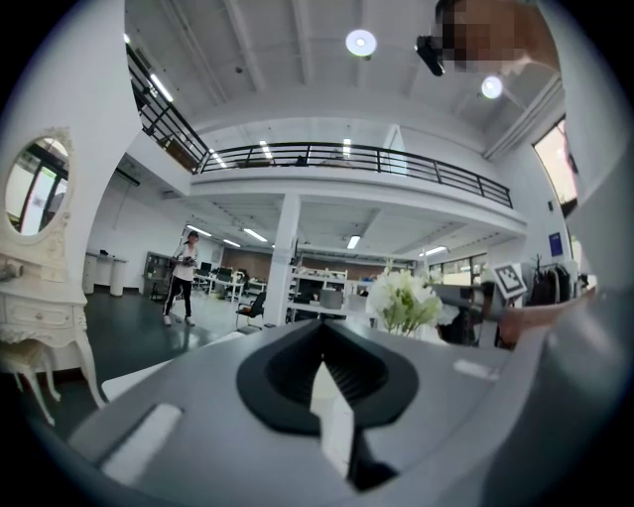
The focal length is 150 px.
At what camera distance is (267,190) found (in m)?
2.26

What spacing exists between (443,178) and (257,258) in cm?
665.5

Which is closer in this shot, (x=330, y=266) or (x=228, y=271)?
(x=228, y=271)

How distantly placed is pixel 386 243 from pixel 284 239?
400.2 cm

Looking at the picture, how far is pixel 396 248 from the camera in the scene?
5228 millimetres

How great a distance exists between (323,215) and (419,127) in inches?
138.37

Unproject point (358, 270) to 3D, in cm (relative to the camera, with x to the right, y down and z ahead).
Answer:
(188.4, 76.8, 660.9)

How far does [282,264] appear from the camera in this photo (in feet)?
6.61

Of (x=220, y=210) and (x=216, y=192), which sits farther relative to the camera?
(x=220, y=210)

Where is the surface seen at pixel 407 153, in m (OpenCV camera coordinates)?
(1.890, -2.105, 2.496)

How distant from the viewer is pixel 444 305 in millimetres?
193

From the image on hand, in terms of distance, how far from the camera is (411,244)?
454.8 centimetres

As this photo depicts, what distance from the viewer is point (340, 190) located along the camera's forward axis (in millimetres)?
2199

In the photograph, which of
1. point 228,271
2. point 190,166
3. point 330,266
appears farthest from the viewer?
point 330,266

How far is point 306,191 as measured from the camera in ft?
7.26

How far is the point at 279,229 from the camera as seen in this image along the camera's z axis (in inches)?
83.05

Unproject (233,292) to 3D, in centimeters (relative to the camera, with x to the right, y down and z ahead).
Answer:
(-312.3, 146.0, 513.5)

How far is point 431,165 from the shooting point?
2.52 metres

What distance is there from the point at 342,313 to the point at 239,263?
18.976 ft

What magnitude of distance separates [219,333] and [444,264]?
27.709ft

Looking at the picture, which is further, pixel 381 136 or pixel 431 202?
pixel 381 136

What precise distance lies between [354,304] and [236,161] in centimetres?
371.7

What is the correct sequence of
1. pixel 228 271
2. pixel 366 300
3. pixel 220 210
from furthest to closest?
pixel 228 271 > pixel 220 210 > pixel 366 300
